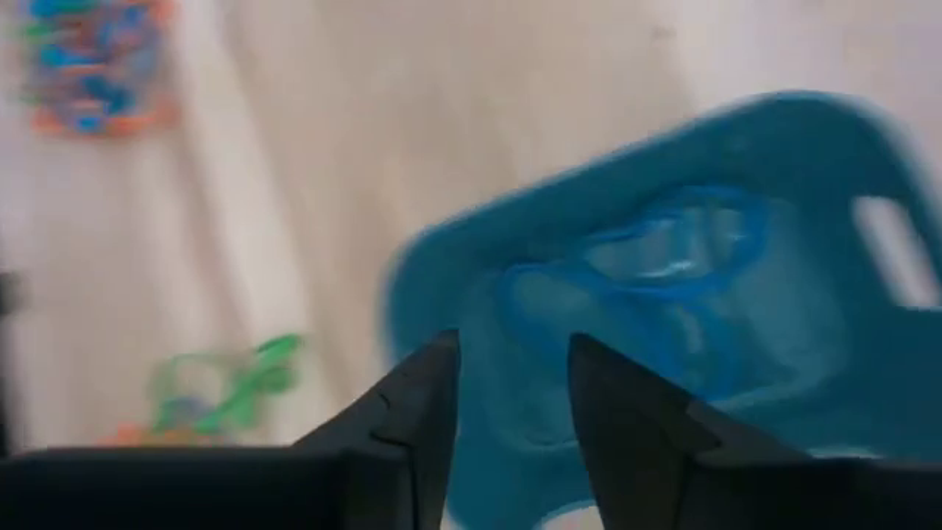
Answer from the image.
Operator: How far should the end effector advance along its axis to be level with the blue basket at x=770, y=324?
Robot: 59 mm.
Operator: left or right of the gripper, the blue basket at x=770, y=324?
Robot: Right.
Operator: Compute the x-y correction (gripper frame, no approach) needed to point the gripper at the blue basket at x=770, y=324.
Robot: 98 mm to the right and 25 mm down.
